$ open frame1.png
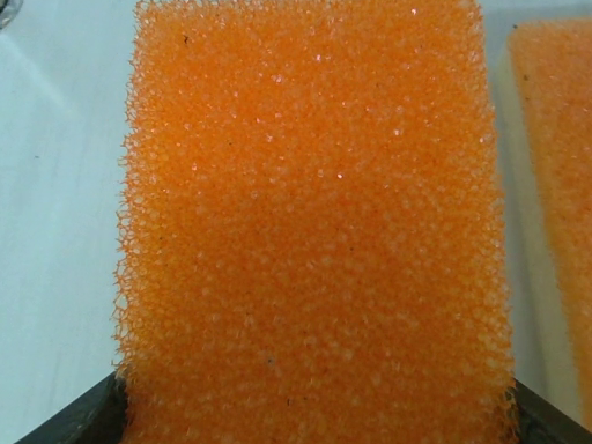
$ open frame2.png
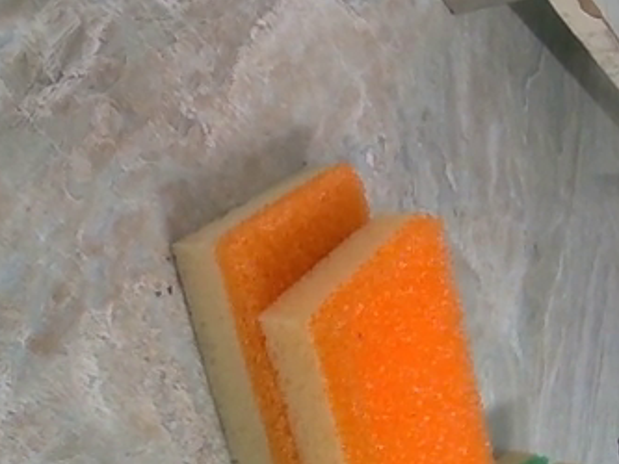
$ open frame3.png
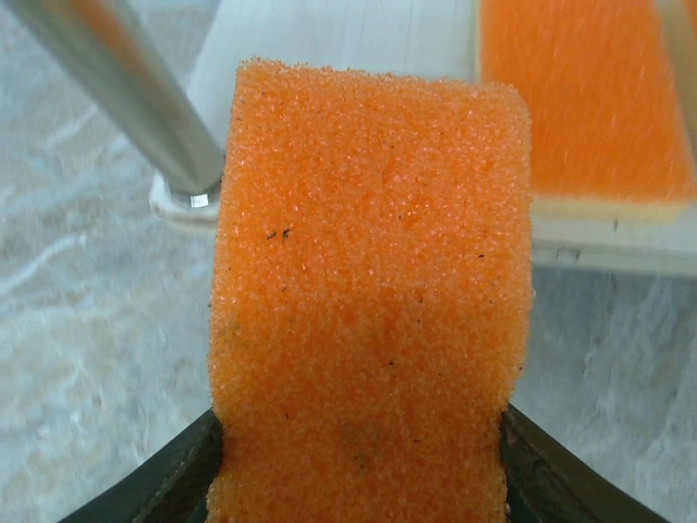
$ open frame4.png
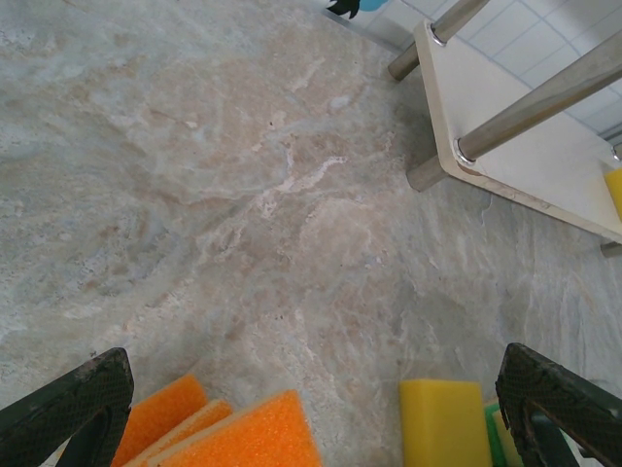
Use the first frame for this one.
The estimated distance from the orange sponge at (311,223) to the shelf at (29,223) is 4.4 inches.
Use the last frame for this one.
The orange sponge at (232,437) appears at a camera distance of 6.5 inches.
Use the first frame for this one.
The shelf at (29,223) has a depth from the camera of 5.7 inches.
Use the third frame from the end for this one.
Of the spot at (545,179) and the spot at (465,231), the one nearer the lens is the spot at (465,231).
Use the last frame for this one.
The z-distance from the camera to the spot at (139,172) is 9.9 inches.
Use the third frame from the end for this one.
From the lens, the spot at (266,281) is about 7.5 inches away.
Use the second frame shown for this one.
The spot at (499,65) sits 15.8 inches from the camera.
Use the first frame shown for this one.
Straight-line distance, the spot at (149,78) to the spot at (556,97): 3.8 inches.
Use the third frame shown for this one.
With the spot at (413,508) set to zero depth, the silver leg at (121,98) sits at 1.9 inches.
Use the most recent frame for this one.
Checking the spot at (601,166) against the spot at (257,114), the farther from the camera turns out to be the spot at (601,166).
